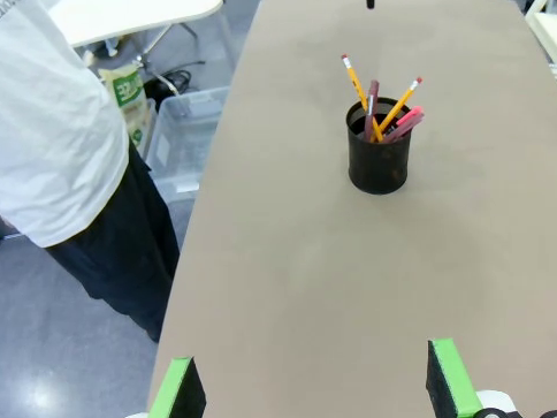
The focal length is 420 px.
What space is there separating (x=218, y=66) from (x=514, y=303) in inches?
89.05

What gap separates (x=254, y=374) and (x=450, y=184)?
1.165 feet

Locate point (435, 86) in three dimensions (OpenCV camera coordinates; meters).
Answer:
(0.260, -0.210, 0.652)

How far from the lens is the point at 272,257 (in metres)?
0.520

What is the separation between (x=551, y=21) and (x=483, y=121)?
35.50 inches

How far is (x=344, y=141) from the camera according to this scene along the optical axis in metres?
0.609

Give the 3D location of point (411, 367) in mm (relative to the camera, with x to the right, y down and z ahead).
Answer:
(143, 171, 413)

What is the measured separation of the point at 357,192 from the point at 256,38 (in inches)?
17.51

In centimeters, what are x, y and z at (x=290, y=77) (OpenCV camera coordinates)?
(1.9, -23.2, 71.6)

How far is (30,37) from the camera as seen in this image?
21.87 inches

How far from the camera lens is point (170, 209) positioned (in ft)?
5.878

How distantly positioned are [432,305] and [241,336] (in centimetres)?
22.5

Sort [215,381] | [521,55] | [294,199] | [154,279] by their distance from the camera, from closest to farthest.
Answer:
1. [215,381]
2. [294,199]
3. [521,55]
4. [154,279]

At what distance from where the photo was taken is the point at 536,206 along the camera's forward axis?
496 mm

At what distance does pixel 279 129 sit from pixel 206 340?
0.338 meters

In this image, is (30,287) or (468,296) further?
(30,287)

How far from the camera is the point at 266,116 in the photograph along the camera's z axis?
666 mm

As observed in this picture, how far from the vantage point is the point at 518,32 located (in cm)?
72.4

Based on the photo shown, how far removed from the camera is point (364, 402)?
40.1 centimetres

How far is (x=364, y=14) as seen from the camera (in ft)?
2.658

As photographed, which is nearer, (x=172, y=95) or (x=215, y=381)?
(x=215, y=381)

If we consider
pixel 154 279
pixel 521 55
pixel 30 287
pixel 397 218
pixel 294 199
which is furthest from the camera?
pixel 30 287

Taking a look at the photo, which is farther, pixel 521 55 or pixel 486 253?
pixel 521 55
